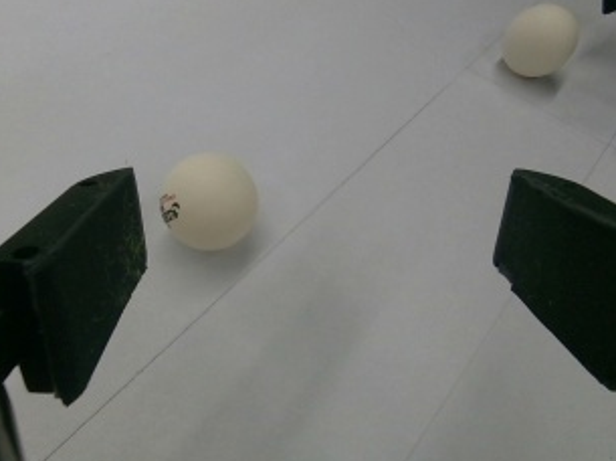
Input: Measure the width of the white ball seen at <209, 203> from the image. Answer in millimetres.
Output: My estimate is 38 millimetres.
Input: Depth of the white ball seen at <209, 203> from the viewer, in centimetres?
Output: Looks like 16.6 centimetres.
